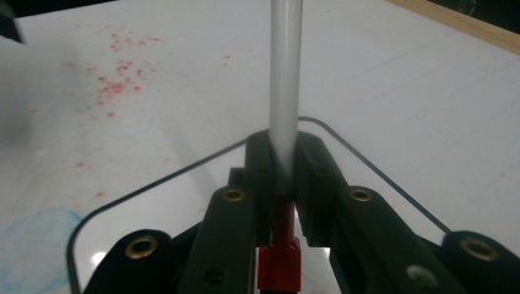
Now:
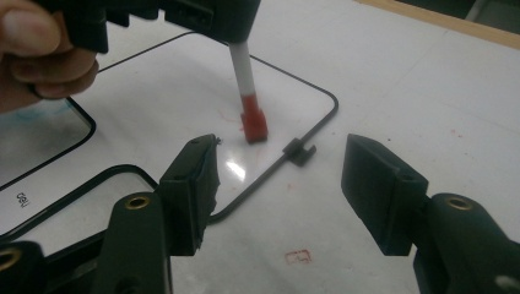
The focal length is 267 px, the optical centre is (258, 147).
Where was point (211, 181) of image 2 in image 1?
on the gripper
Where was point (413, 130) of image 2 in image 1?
out of view
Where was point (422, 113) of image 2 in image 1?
out of view
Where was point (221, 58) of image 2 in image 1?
hidden
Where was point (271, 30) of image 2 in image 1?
[441, 132]
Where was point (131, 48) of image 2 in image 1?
[201, 134]
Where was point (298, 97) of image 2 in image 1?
out of view
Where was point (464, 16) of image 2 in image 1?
out of view
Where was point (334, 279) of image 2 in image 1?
out of view
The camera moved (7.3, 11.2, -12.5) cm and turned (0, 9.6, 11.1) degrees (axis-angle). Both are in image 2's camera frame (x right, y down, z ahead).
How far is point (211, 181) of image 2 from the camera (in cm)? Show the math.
In image 1: it moves with the camera, so can't triangulate
Depth ≈ 9.8 cm
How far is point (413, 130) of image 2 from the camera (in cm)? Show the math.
In image 1: out of view, so can't triangulate
Depth ≈ 21.0 cm
